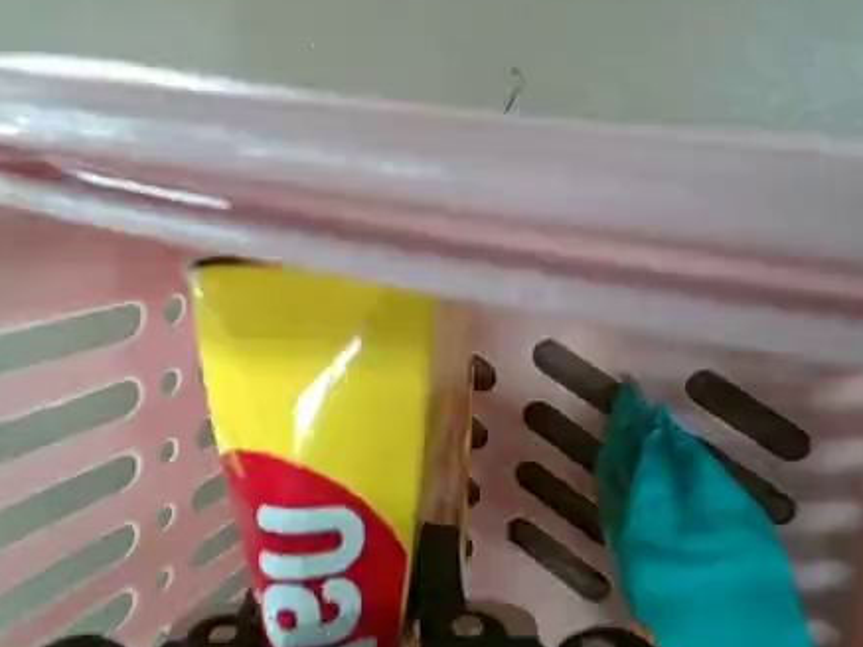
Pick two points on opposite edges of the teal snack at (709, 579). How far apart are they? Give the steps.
True size: about 3.5 cm
Edge pixels: (630, 608), (784, 553)
Apparent size = sqrt((784 - 630)^2 + (608 - 553)^2) = 164 px
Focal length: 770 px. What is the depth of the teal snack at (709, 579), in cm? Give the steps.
Depth = focal length * true size / apparent size = 770 * 3.5 / 164 = 16.4 cm
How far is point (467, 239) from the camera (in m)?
0.059
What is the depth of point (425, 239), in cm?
6.0
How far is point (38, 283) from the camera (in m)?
0.131
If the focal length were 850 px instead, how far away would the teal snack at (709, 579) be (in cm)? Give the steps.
Depth = focal length * true size / apparent size = 850 * 3.5 / 164 = 18.1 cm
